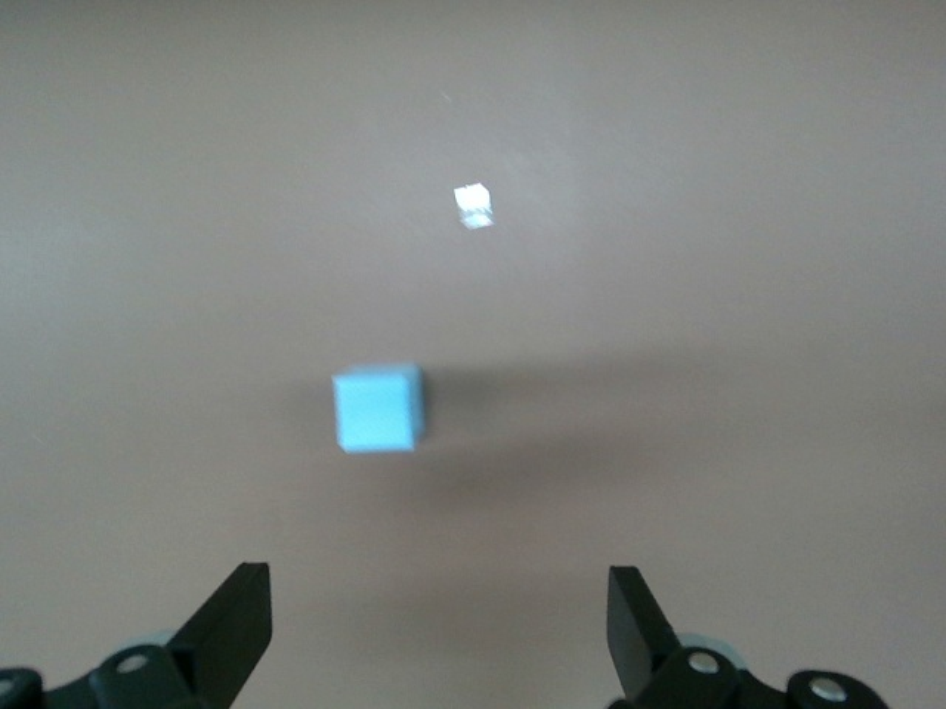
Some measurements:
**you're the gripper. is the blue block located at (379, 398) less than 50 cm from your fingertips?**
Yes.

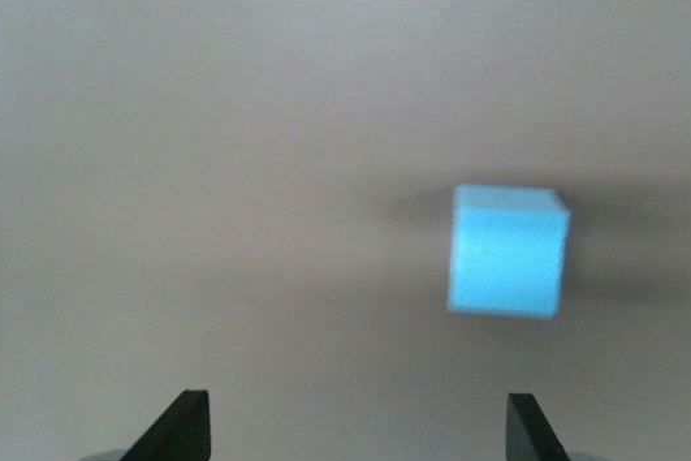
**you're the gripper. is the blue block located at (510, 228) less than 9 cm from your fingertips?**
No.

